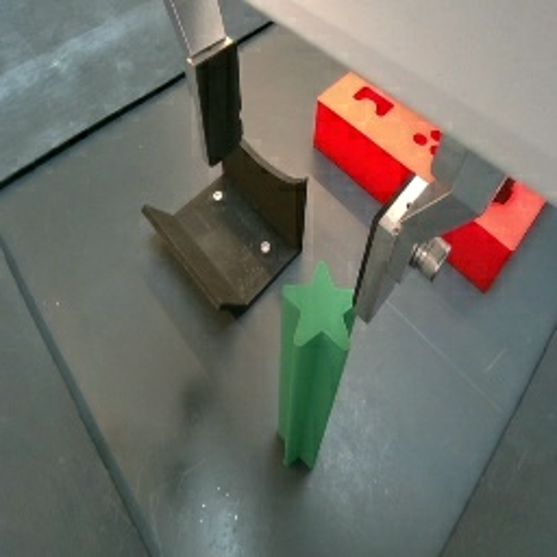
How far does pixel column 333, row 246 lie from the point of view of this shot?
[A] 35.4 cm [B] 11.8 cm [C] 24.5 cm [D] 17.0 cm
[A] 35.4 cm
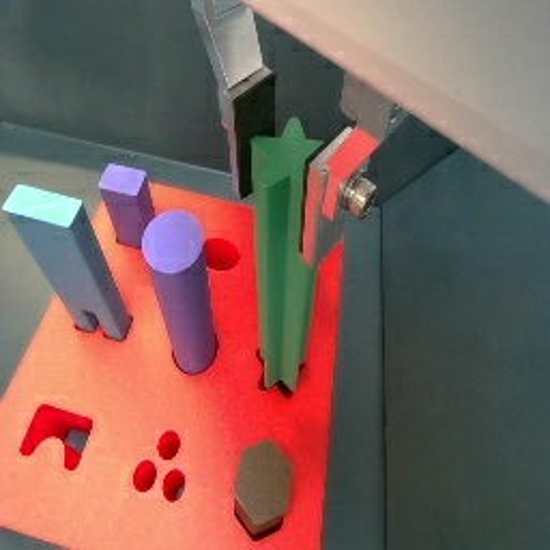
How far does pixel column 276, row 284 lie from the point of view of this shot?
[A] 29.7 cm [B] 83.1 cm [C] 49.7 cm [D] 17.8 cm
[D] 17.8 cm
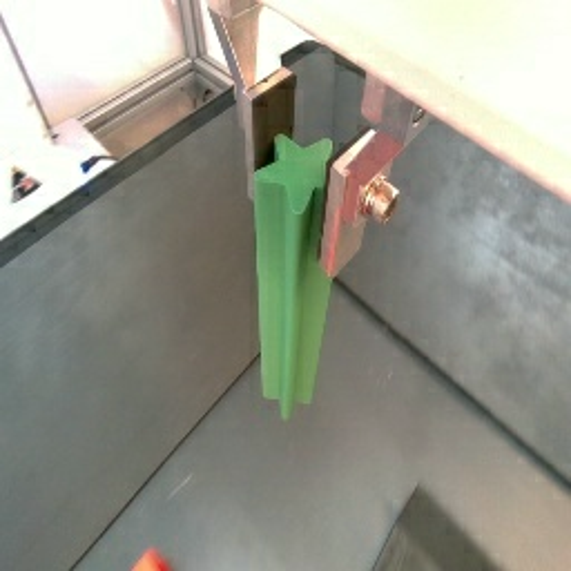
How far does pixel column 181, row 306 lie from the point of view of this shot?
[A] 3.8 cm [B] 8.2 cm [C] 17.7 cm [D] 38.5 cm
[D] 38.5 cm
